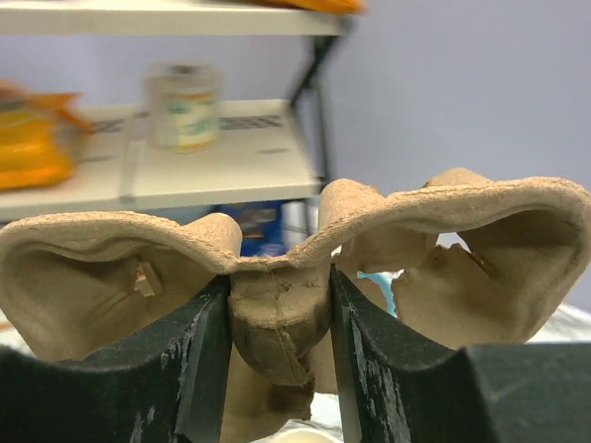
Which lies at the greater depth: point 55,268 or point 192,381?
point 55,268

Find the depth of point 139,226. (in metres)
around 0.117 meters

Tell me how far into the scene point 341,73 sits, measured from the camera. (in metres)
around 0.639 meters

